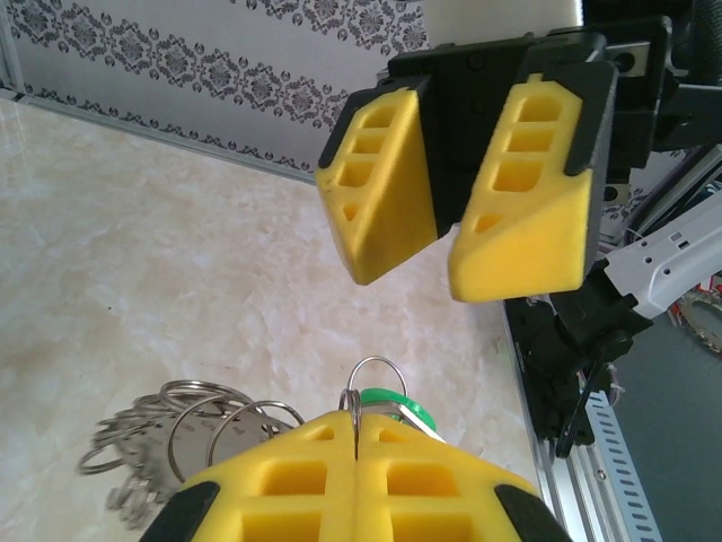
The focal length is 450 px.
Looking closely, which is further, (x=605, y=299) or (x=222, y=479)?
(x=605, y=299)

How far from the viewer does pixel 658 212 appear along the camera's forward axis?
2.394 ft

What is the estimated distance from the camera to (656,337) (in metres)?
0.65

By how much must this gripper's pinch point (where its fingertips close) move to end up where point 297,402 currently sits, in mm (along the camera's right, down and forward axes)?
(-54, 86, 323)

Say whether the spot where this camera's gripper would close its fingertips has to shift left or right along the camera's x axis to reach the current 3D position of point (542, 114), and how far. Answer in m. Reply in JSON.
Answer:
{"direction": "right", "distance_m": 0.051}

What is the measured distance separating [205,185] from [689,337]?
747 millimetres

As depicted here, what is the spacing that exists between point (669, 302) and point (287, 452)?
1.496ft

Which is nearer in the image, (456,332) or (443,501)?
(443,501)

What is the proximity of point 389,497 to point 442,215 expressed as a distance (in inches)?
5.24

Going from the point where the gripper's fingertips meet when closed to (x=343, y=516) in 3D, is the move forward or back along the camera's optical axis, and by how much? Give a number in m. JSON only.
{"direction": "back", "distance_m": 0.036}

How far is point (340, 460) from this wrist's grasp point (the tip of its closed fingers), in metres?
0.02

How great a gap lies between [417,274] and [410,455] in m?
0.52

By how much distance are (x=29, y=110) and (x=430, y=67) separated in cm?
62.0

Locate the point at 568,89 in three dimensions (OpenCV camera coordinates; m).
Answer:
(0.057, -0.049, 0.117)

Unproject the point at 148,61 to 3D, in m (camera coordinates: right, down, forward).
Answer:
(-0.286, -0.297, 0.612)

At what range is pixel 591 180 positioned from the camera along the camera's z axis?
10.1 cm

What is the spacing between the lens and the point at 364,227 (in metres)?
0.12

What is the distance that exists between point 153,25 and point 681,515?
84.9cm

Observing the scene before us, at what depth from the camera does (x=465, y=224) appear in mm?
107

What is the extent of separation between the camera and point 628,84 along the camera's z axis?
140 mm

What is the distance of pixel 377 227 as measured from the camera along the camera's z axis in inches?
5.08

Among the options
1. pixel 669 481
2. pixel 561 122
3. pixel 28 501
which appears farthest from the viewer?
pixel 669 481

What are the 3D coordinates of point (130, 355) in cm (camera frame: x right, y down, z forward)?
(-20.2, 7.3, 39.9)

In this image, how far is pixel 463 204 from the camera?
18.3cm

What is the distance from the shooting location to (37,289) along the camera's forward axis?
1.349 feet

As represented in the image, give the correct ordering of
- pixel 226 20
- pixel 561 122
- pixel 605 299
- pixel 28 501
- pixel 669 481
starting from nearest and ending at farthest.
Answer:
1. pixel 561 122
2. pixel 28 501
3. pixel 605 299
4. pixel 669 481
5. pixel 226 20

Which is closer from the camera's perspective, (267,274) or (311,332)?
(311,332)
